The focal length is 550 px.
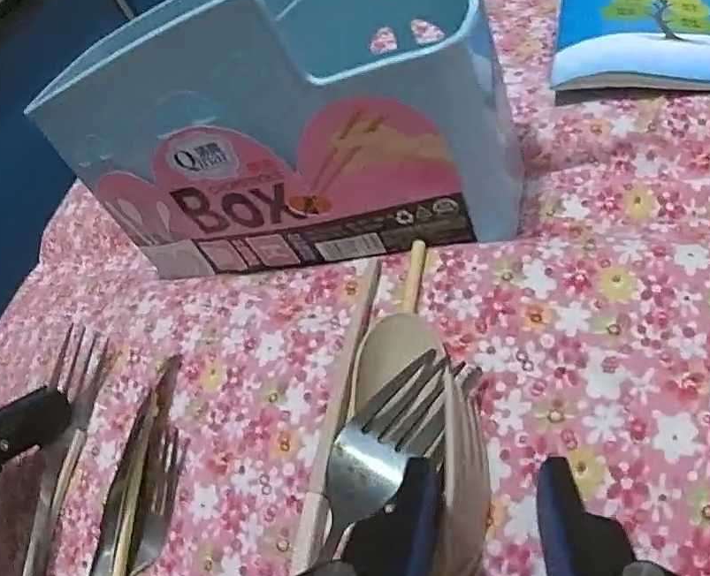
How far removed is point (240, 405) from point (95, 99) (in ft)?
0.412

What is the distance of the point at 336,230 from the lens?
0.202 metres

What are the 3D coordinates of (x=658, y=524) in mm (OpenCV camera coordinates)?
(70, 57, 106)

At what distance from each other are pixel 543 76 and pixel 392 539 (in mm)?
228

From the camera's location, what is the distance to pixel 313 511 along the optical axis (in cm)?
15.0

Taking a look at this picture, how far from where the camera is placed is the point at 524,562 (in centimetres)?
11.6

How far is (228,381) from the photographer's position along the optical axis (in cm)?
19.9

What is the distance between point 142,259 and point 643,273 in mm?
279

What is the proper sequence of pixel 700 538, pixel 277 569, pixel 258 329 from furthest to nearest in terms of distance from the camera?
pixel 258 329 > pixel 277 569 > pixel 700 538

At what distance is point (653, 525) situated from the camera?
0.106m

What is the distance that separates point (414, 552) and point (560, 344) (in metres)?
0.086

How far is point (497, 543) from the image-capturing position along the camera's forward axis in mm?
123

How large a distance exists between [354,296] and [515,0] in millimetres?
241

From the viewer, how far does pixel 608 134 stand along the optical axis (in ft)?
0.657

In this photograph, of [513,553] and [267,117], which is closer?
[513,553]

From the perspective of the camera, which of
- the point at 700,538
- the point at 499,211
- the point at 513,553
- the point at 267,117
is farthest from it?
the point at 499,211

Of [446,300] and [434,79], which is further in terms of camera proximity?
[446,300]

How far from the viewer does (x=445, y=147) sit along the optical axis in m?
0.166

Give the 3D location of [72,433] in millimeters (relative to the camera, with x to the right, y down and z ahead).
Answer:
(-139, 64, 229)

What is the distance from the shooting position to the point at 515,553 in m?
0.119

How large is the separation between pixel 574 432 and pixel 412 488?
0.180ft

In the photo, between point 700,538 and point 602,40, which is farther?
point 602,40

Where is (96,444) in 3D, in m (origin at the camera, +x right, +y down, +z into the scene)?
(-0.118, 0.065, 0.216)
